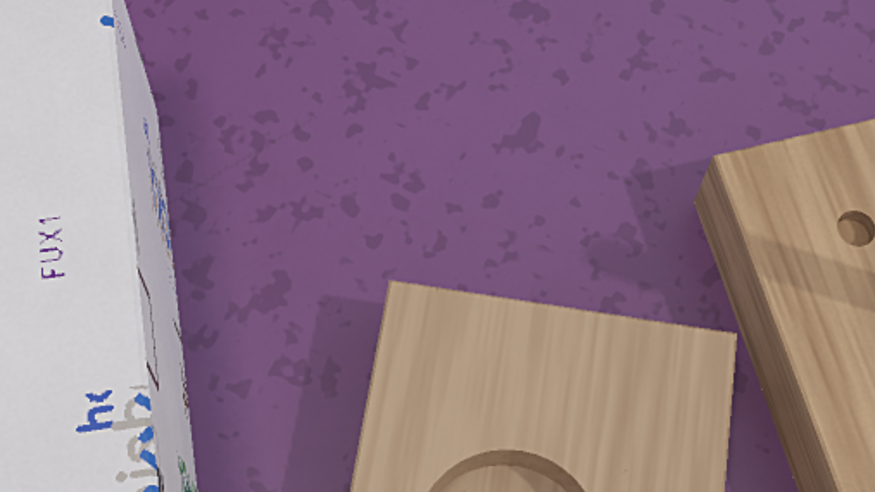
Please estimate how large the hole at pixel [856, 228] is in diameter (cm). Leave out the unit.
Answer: 0.7
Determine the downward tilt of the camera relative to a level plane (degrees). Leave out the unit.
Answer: 67
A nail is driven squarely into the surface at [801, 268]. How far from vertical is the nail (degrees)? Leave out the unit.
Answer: 0
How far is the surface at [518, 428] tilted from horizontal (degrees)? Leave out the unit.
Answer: 0
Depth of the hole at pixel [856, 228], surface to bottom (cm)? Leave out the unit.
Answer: 0.4
